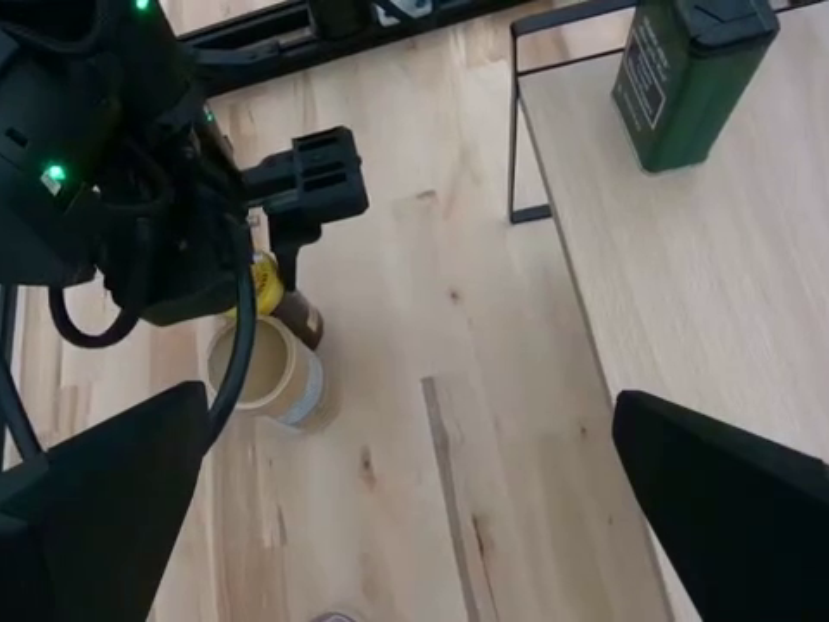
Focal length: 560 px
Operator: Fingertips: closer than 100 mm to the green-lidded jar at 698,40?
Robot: No.
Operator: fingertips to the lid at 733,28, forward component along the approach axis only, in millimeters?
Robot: About 135 mm.
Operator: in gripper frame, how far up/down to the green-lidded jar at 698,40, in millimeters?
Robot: 80 mm up.
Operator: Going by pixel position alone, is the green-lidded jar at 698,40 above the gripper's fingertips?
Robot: Yes.
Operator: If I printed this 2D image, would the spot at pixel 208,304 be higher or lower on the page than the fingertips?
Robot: Higher.
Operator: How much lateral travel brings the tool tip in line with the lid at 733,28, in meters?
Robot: 0.127 m to the right.
